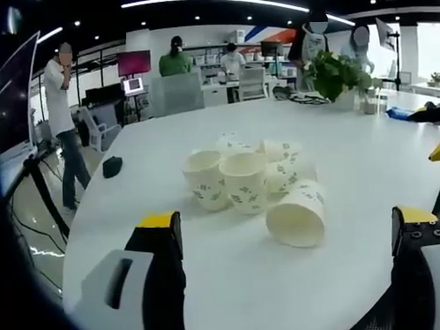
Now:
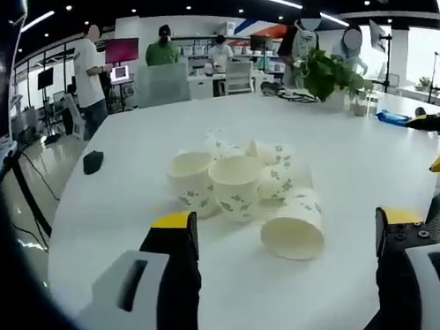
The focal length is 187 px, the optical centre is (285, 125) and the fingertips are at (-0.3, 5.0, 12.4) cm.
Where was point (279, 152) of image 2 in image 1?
[286, 149]
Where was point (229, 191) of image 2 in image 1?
[237, 183]
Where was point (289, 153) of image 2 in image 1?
[296, 150]
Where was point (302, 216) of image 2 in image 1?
[302, 203]
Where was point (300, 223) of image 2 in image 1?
[300, 210]
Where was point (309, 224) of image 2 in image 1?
[309, 211]
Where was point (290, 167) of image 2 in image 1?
[295, 161]
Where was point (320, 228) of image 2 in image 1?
[320, 215]
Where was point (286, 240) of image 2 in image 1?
[289, 228]
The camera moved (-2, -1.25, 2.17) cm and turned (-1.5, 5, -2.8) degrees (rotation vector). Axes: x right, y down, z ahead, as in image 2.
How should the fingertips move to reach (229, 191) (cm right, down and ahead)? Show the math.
Match in image 1: (237, 183)
Lens distortion: too large to triangulate
Depth by eye ≈ 20.7 cm
Right of the camera ≈ -6.7 cm
Down from the camera ≈ 8.0 cm
From the fingertips = (right, down, depth) - fingertips = (-6.7, 8.0, 20.7) - (-0.3, 5.0, 12.4) = (-6.4, 3.0, 8.3) cm
Is that point where the fingertips would close? no
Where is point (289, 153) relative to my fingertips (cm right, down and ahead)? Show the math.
Match in image 1: (296, 150)
Lens distortion: small
Corrected for the turn = (296, 150) rotated by (1.5, -5, 2.8) degrees = (279, 145)
Shift in x = 279 - 289 = -10 px
Pixels from centre = 279 - 285 = -6 px
Depth = (focal length × move right - pixels from centre × move ahead) / shift = (187 × (-2) - (-6) × 2.17) / (-10) = (-374 - (-13.02)) / (-10) = -360.98 / (-10) = 36.1 cm
Right of the camera ≈ 0.8 cm
Down from the camera ≈ 5.6 cm
From the fingertips = (right, down, depth) - fingertips = (0.8, 5.6, 36.1) - (-0.3, 5.0, 12.4) = (1.1, 0.6, 23.7) cm
Is that point where the fingertips would close? no
